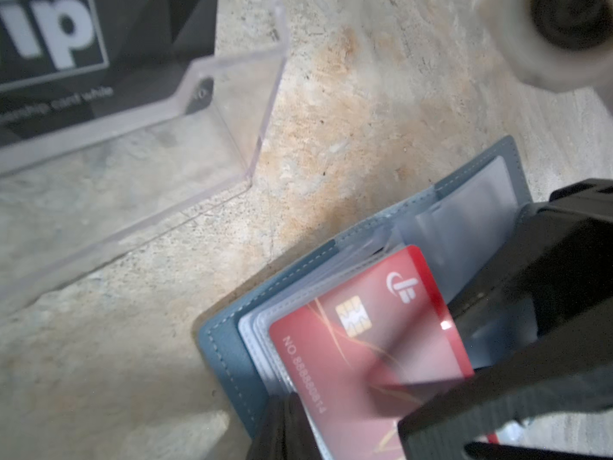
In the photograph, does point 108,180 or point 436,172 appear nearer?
point 108,180

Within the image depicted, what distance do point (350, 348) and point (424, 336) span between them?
0.02 metres

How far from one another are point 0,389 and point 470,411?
0.373ft

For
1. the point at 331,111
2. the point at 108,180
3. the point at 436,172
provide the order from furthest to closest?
1. the point at 436,172
2. the point at 331,111
3. the point at 108,180

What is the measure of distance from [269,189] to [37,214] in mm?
68

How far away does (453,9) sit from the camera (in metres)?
0.20

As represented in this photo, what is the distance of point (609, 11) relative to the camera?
68 mm

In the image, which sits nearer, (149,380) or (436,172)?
(149,380)

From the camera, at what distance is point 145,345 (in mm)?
78

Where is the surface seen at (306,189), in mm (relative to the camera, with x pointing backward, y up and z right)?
(-117, 15, -1)

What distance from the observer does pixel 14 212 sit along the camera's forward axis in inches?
2.53

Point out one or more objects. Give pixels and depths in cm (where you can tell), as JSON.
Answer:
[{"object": "clear sleeve", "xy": [465, 205]}, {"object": "gold chip", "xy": [353, 321], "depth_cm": 9.1}, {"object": "dark card", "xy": [17, 48], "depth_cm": 4.8}, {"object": "acrylic stand", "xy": [232, 138]}, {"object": "red card", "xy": [366, 348], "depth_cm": 9.2}]

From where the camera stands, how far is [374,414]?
3.63 inches

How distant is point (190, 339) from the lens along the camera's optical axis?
0.279ft

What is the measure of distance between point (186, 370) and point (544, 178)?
28.6 centimetres

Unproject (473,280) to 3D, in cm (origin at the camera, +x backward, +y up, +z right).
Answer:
(-10.3, -1.7, 5.6)

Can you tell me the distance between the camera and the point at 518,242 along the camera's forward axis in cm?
10.3

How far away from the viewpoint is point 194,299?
8.7 centimetres
